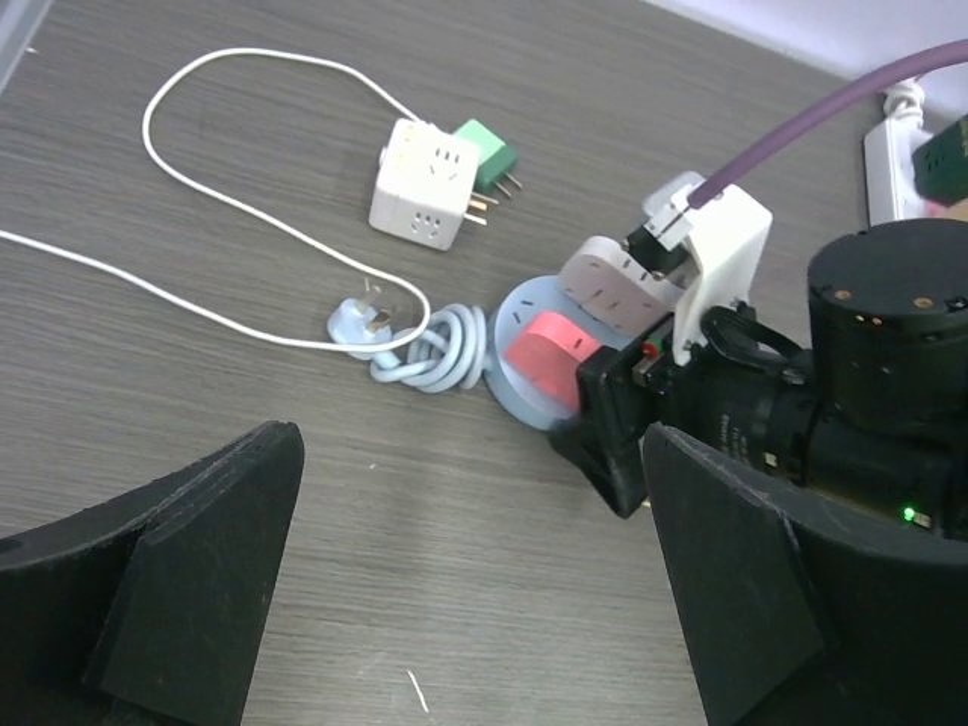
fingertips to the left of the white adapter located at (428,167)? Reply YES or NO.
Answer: NO
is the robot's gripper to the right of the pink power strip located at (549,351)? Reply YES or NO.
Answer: NO
